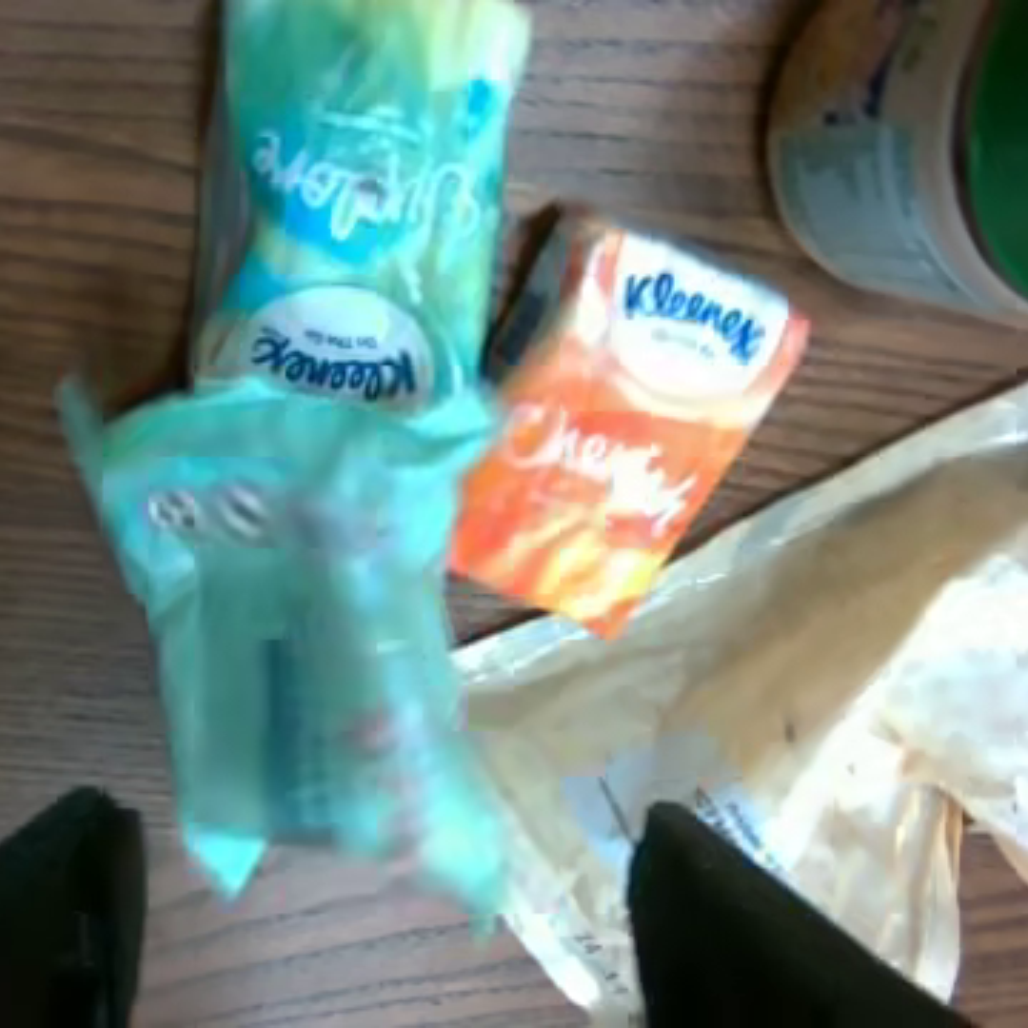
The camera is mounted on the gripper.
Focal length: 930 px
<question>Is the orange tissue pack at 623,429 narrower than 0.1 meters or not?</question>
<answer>yes</answer>
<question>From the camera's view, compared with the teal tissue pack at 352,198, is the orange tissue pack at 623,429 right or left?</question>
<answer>right</answer>
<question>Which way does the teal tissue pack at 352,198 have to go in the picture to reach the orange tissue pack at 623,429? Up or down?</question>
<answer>down</answer>
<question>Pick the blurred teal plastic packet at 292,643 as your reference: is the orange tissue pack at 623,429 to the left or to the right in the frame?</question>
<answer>right</answer>
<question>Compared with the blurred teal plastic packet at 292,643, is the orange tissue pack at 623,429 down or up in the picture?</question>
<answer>up</answer>
